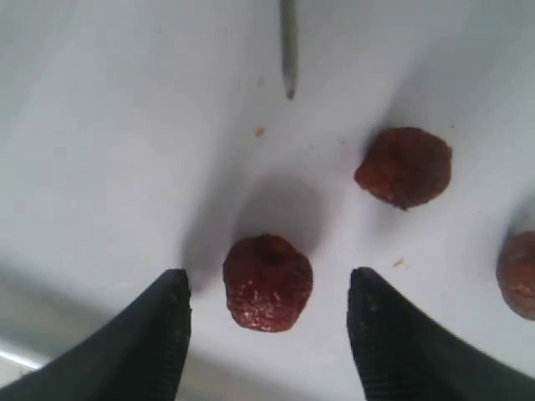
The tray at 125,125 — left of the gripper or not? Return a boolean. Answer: True
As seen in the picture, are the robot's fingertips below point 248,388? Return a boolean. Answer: False.
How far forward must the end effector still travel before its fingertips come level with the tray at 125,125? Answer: 0.5 in.
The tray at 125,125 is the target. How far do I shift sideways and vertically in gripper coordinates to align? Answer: 1.6 in left; 1.9 in up.
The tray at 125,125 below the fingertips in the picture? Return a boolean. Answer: False.
